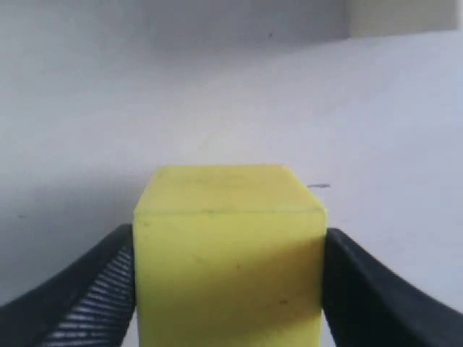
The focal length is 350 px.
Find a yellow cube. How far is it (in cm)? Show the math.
Location: (228, 238)
Edge pixels: (135, 255), (323, 255)
Apparent span = 323 - 135 = 188 px
Real span: about 5.7 cm
Distance from the camera = focal length * real span / apparent span = 350 * 5.7 / 188 = 10.6 cm
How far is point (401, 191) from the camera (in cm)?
21.5
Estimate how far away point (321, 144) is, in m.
0.200
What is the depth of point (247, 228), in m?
0.108
